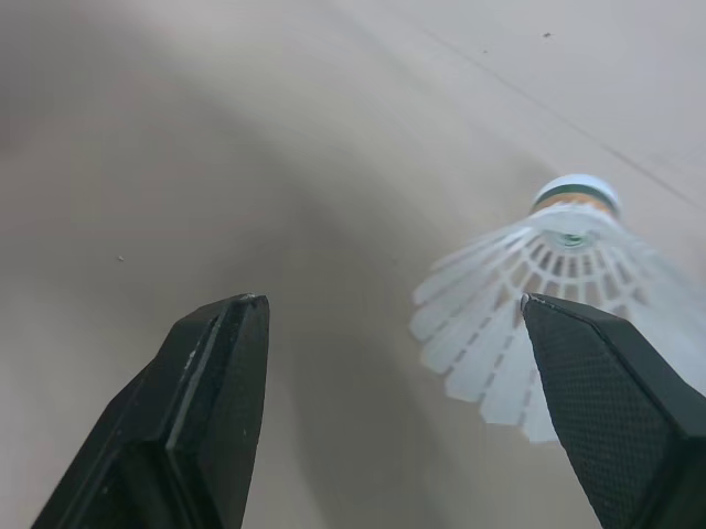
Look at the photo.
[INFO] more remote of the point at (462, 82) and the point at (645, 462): The point at (462, 82).
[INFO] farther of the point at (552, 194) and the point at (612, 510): The point at (552, 194).
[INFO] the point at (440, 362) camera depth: 12 cm.
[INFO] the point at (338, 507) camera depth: 9 cm.
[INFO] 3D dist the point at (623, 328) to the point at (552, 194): 8 cm.
